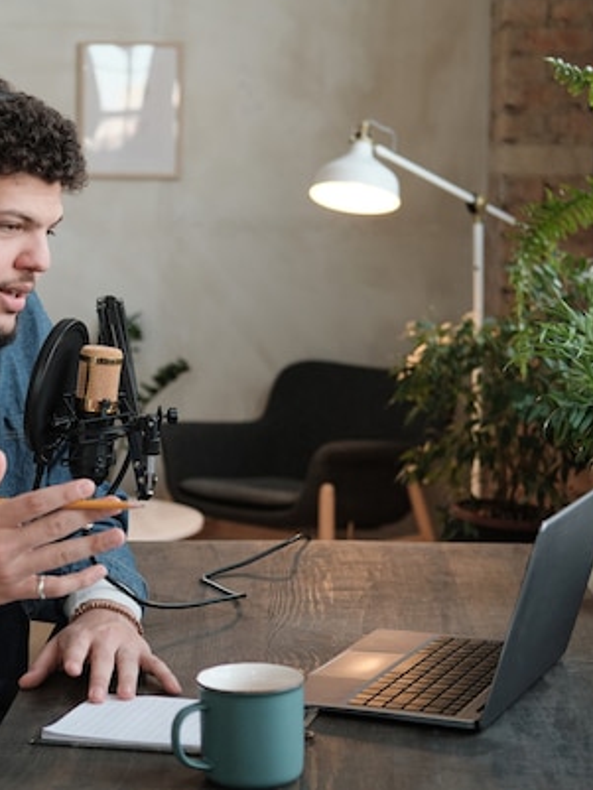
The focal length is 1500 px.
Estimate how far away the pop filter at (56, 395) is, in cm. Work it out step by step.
Edges: (67, 318), (38, 471)
True size across the view ≈ 17.2 cm
Size in pixels = √((67 - 38)² + (471 - 318)²) = 156 px
Depth = focal length × true size / size in pixels = 1500 × 17.2 / 156 = 165.4 cm
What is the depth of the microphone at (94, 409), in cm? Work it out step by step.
Edges: (103, 345), (91, 480)
True size across the view ≈ 14.8 cm
Size in pixels = √((103 - 91)² + (480 - 345)²) = 136 px
Depth = focal length × true size / size in pixels = 1500 × 14.8 / 136 = 163.2 cm
